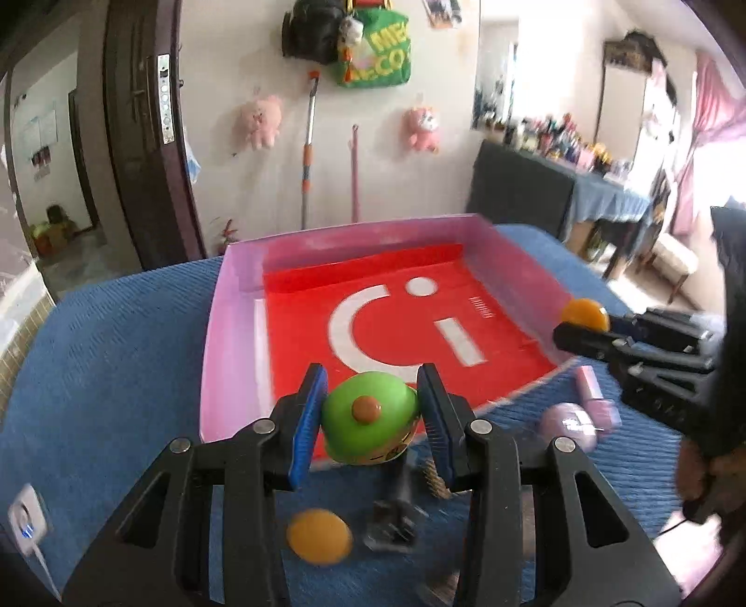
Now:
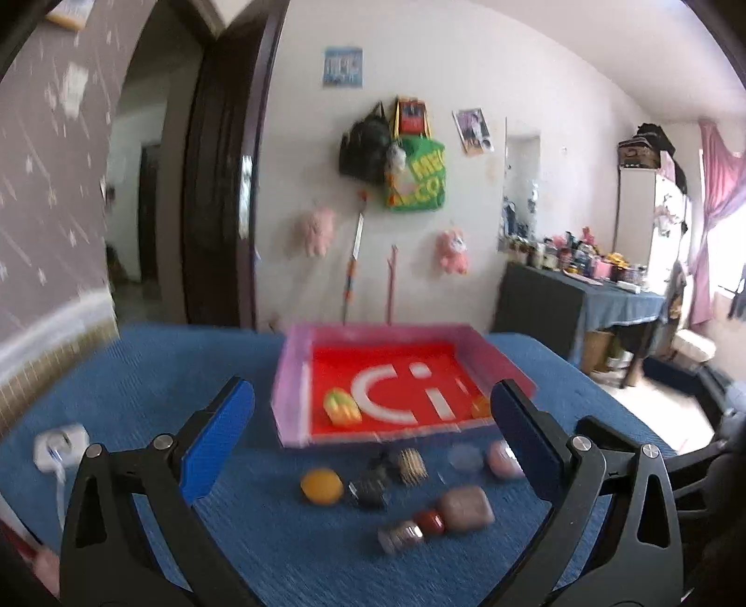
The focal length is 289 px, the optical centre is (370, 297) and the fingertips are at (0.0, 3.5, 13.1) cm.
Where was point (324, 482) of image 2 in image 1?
[321, 531]
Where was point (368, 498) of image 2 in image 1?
[393, 545]
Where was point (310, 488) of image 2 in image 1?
[303, 544]
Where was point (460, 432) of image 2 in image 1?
[510, 403]
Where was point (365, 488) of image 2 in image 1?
[387, 534]
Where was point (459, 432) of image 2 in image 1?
[507, 403]
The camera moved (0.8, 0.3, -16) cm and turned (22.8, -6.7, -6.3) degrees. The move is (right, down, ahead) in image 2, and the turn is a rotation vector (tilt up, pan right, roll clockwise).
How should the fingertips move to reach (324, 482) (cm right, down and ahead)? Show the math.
In image 1: (321, 531)
Lens distortion: too large to triangulate
Depth ≈ 23.0 cm
Right of the camera ≈ -4.4 cm
Down from the camera ≈ 17.4 cm
Offset = (right, down, depth) - fingertips = (-4.4, 17.4, 23.0) - (0.0, 3.5, 13.1) = (-4.4, 13.9, 9.9) cm
Is that point where the fingertips would close? no
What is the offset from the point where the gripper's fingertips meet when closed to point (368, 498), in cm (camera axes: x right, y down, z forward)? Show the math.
In image 1: (393, 545)
Lens distortion: too large to triangulate
Depth ≈ 21.2 cm
Right of the camera ≈ -0.2 cm
Down from the camera ≈ 17.9 cm
Offset = (right, down, depth) - fingertips = (-0.2, 17.9, 21.2) - (0.0, 3.5, 13.1) = (-0.2, 14.4, 8.1) cm
Is that point where the fingertips would close? no
